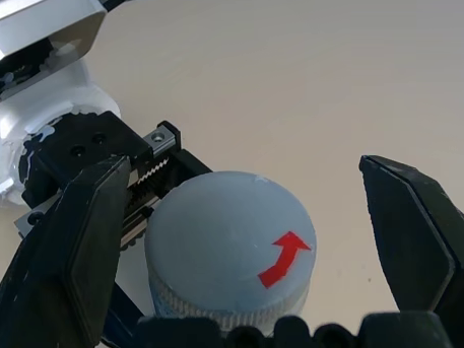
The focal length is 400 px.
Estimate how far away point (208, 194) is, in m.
0.136
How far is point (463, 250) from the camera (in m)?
0.079
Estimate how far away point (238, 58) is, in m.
0.612
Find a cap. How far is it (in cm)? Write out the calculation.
Location: (232, 255)
Edges: (147, 231), (312, 269)
Apparent size = √((312 - 147)² + (269 - 231)²) = 169 px
Real size ≈ 5.1 cm
Depth = focal length × real size / apparent size = 400 × 5.1 / 169 = 12.1 cm
